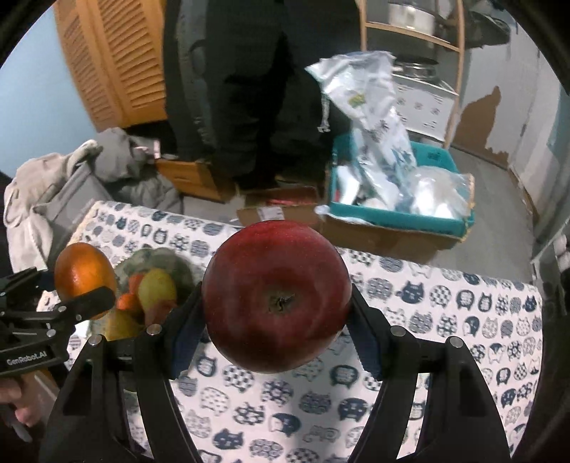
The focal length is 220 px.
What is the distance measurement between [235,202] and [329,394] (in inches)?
32.55

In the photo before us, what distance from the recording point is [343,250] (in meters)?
0.314

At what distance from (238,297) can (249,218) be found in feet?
2.114

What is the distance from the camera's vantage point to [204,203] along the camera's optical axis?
3.148 ft

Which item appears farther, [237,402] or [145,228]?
[145,228]

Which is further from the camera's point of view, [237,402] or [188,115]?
[188,115]

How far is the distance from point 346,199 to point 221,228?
0.271 meters

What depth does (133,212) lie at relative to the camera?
440mm

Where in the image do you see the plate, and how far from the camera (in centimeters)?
(171,262), 36.4 centimeters

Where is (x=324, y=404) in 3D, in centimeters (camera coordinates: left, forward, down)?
(-6.1, 20.9, 22.0)

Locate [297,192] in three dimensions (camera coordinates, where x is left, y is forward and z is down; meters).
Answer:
(-0.075, 0.743, -0.130)

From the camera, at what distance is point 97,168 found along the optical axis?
604mm

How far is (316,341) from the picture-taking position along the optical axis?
77mm

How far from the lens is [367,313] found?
0.081 metres

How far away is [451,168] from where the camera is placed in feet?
1.423

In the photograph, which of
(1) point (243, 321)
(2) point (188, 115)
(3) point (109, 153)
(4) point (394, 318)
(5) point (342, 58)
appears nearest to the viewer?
(1) point (243, 321)

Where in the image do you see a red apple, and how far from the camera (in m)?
(277, 296), 0.074 m

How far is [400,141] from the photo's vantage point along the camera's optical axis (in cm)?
45.1

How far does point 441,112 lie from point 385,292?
1.754ft
